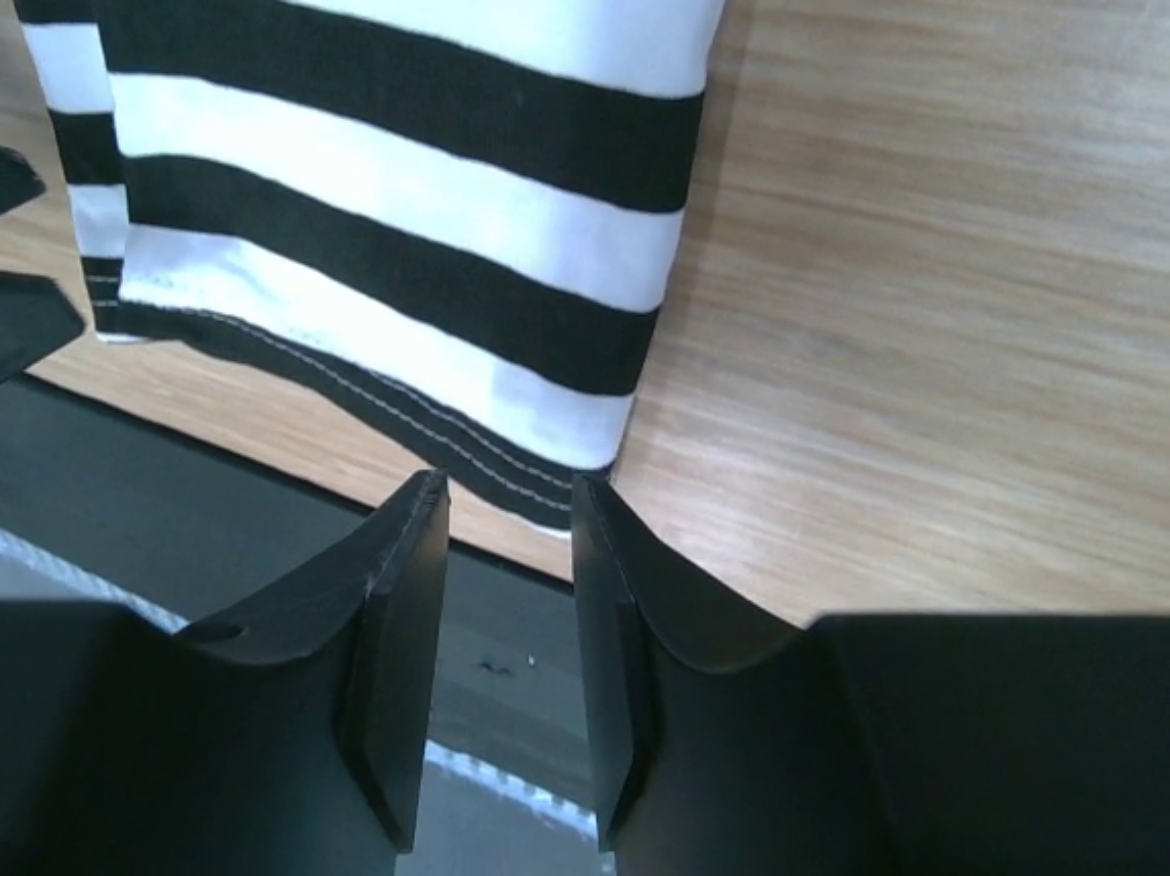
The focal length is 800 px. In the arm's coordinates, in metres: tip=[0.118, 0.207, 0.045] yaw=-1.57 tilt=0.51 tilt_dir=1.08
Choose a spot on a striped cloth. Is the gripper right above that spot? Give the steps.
Striped cloth: pixel (378, 137)
Spot straight below the gripper: (545, 428)
Offset right in the image ≈ -0.039 m
Offset up in the image ≈ 0.051 m
Image right, in the arm's axes = (cos(yaw), sin(yaw)) = (cos(-1.57), sin(-1.57)) = (0.001, -1.000)
Image up, in the arm's axes = (-sin(yaw), cos(yaw)) = (1.000, 0.001)
Move = offset right × image right + offset up × image up = -0.039 × (0.001, -1.000) + 0.051 × (1.000, 0.001) = (0.051, 0.039) m
Goal = tip + move = (0.118, 0.207) + (0.051, 0.039) = (0.169, 0.246) m
Length of the move = √(0.051² + 0.039²) = 0.064 m
Lined up (within 0.02 m)? 0.064 ≥ 0.02, so no
